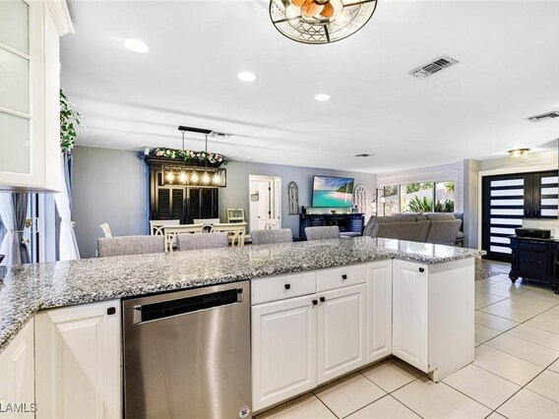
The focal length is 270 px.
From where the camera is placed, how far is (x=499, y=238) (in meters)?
6.15

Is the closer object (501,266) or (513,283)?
(513,283)

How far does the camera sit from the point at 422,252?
2.19 m

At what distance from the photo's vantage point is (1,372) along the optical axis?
86cm

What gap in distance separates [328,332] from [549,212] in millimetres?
6240

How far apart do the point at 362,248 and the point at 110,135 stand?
4269 millimetres

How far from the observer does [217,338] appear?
1.47 meters

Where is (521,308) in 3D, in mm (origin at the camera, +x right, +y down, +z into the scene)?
(3035, 1242, 3322)

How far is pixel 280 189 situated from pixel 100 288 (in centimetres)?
631

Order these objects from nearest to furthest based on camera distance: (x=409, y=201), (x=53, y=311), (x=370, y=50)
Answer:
1. (x=53, y=311)
2. (x=370, y=50)
3. (x=409, y=201)

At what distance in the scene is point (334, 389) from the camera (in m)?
1.89

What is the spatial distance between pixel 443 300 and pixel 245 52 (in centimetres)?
239

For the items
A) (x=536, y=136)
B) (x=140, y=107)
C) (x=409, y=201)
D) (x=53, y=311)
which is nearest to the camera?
(x=53, y=311)

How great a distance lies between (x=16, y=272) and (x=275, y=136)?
3.54 m

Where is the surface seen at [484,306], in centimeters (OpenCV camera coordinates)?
(264, 125, 341)

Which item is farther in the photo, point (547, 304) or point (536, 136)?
point (536, 136)

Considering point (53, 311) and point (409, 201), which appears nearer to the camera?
point (53, 311)

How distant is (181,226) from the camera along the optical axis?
4.07 m

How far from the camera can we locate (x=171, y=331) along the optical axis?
1.36m

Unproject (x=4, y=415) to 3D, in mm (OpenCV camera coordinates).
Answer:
(-863, 648, 857)

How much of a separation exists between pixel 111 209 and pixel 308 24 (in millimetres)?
5387

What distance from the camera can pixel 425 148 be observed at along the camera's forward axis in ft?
17.0

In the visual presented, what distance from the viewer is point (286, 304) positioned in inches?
65.7
